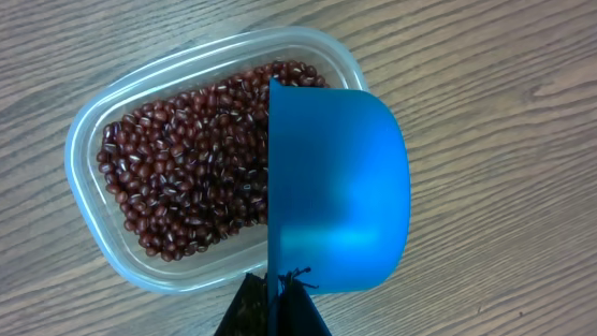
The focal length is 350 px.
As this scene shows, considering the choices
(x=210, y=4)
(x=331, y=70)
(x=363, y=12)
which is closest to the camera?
(x=331, y=70)

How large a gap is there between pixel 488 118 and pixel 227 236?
22.8 cm

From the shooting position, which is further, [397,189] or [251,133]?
[251,133]

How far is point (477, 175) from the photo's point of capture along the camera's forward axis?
29.4 cm

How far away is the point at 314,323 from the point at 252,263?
0.430 feet

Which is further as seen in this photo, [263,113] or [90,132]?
[263,113]

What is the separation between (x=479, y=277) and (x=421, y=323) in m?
0.064

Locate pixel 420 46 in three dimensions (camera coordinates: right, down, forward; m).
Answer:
(0.092, -0.092, 0.269)

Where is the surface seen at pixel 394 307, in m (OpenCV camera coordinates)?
(0.080, 0.116, 0.293)

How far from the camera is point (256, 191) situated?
206mm

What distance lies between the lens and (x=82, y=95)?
0.223 metres

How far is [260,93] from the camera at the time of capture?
0.678 ft

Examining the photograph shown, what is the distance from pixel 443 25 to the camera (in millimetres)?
271

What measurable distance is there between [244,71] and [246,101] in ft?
0.058

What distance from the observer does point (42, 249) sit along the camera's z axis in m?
0.229

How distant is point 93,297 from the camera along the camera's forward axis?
0.789 ft

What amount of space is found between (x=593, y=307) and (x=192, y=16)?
432mm

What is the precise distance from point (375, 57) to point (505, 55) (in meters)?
0.111

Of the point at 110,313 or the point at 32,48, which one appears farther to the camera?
the point at 110,313

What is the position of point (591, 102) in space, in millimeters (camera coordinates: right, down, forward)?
(251, -56, 309)

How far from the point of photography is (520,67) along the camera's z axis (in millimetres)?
290

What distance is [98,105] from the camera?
0.161m

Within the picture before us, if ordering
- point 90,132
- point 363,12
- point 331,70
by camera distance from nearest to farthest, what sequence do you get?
point 90,132
point 331,70
point 363,12
